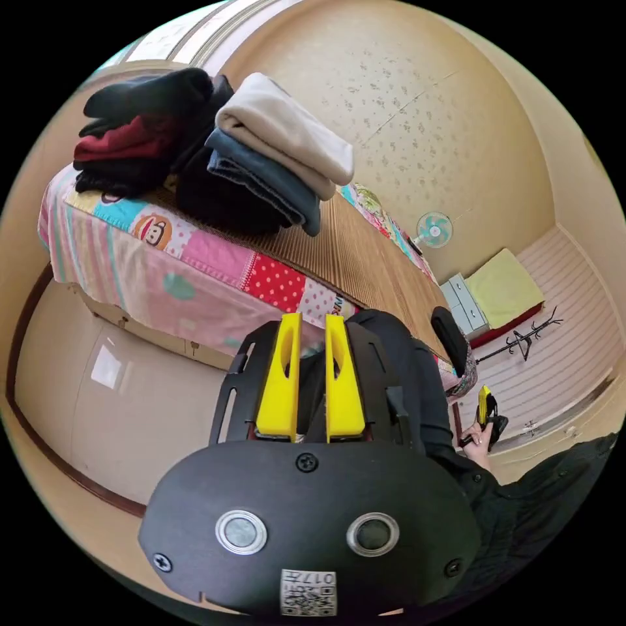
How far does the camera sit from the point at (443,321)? 1.077 meters.
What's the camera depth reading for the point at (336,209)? 0.970 meters.
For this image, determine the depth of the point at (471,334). 2.426 meters.
